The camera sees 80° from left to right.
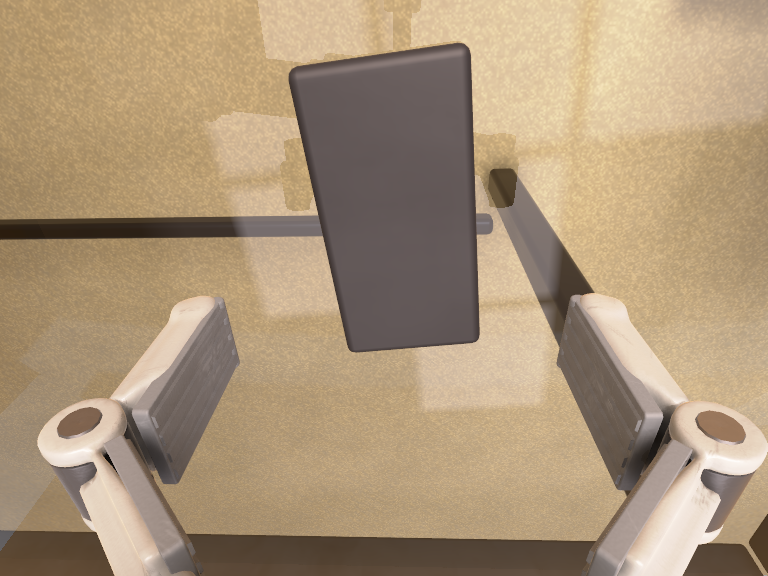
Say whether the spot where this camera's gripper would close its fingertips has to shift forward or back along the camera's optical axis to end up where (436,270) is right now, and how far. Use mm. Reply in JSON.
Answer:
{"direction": "forward", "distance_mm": 49}

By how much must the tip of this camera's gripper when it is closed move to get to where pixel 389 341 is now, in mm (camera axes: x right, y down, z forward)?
(-1, 12, 69)

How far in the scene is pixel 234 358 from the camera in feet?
0.45

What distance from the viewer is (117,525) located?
80 mm

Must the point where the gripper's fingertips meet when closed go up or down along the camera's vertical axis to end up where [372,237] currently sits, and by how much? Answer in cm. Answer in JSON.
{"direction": "up", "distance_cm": 3.1}

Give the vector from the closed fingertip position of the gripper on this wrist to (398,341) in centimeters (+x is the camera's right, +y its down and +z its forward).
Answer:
(0.3, 1.2, 6.9)

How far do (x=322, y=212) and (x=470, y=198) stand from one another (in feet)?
0.18

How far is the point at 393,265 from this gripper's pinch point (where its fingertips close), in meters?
0.05

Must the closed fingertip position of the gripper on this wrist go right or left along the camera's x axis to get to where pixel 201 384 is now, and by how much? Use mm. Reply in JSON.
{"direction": "left", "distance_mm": 50}

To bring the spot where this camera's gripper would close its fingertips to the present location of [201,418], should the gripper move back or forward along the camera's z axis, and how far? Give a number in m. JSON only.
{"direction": "back", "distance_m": 0.018}

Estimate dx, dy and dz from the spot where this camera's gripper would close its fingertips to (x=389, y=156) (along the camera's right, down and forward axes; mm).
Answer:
(-1, -58, 26)

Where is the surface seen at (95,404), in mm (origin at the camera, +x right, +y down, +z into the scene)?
(-59, 24, 95)

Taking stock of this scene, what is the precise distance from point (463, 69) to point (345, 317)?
0.11 m

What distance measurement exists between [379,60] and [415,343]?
0.11 metres

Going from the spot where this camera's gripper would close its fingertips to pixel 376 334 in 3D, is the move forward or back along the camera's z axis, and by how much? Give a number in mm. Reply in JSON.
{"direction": "forward", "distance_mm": 67}

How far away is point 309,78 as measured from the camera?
0.490ft

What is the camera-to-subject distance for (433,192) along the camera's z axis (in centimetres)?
16.8

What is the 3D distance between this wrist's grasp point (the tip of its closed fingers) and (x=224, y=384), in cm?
5.1

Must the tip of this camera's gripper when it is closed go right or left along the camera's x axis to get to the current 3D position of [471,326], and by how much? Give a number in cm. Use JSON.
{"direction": "right", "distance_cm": 3.4}

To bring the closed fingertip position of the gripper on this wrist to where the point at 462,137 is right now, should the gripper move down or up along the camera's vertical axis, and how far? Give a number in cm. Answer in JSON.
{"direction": "up", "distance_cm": 6.3}
